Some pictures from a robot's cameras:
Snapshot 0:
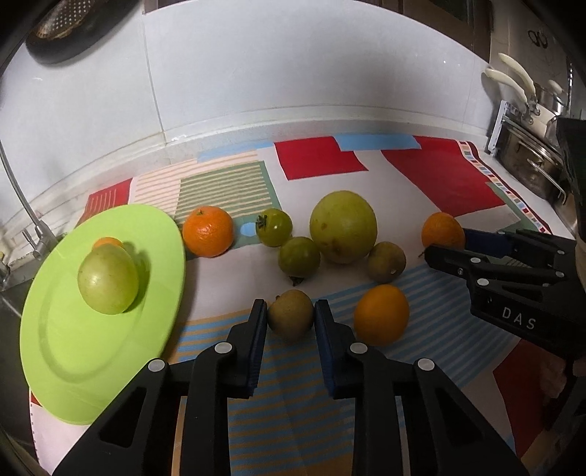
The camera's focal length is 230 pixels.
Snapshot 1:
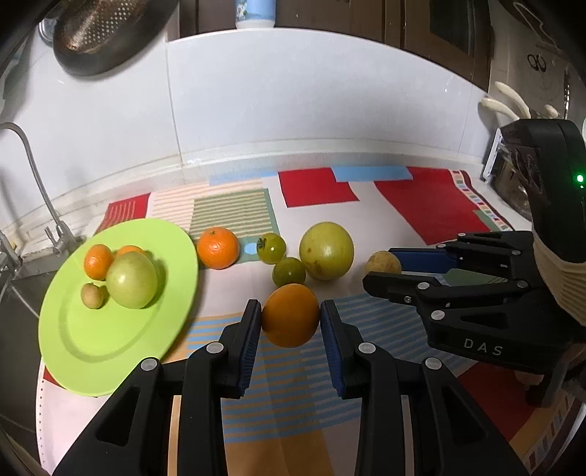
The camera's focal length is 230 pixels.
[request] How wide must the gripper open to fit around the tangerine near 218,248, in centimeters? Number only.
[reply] 4.0
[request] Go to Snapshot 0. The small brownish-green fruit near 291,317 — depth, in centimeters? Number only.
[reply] 10.9
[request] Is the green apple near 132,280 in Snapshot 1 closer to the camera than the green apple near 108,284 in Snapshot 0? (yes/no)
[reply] no
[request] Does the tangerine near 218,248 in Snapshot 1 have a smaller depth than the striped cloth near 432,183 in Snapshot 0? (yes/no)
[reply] yes
